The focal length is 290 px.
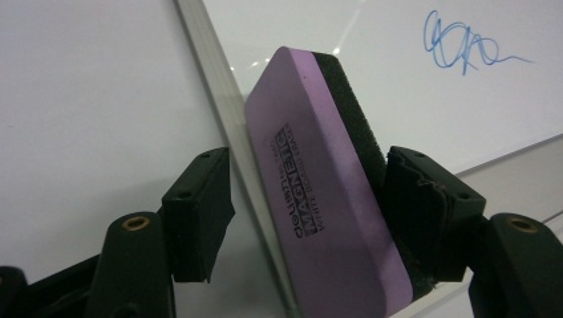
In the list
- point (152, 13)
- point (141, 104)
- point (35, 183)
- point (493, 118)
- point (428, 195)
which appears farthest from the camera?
point (493, 118)

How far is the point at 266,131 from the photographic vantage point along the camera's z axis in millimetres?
136

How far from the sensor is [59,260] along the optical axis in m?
0.123

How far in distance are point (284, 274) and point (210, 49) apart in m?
0.143

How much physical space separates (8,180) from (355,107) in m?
0.157

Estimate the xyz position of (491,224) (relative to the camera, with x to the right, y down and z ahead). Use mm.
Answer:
(48, 15, 65)

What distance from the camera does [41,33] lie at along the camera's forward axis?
6.69 inches

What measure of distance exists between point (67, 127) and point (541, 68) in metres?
0.376

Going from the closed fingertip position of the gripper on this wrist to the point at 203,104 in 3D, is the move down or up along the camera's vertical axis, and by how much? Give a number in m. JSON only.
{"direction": "up", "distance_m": 0.041}

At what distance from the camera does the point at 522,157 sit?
0.209m

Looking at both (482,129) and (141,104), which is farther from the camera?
(482,129)

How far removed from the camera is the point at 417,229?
78 mm

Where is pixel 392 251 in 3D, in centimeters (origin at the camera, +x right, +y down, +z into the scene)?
(3.2, 2.6, 8.2)

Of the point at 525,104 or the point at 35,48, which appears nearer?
the point at 35,48

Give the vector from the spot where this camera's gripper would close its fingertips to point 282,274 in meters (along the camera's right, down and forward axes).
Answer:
(-0.009, 0.048, 0.024)

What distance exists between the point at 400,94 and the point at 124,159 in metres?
0.184

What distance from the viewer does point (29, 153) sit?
0.139 m

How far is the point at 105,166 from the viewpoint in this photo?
0.144 meters

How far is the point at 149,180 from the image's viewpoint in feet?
0.478

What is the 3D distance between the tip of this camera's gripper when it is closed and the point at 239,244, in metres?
0.053

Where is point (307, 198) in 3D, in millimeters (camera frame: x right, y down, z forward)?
(9, 14, 103)

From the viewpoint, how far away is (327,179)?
0.094 m

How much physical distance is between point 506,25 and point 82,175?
37.9cm

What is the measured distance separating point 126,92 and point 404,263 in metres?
0.164

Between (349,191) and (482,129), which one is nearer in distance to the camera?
(349,191)

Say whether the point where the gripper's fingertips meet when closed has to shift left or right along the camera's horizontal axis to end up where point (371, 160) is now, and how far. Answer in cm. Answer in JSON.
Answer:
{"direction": "right", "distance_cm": 2.0}

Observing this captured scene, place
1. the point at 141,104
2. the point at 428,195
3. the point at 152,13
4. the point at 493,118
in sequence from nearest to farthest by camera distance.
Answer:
the point at 428,195 < the point at 141,104 < the point at 152,13 < the point at 493,118
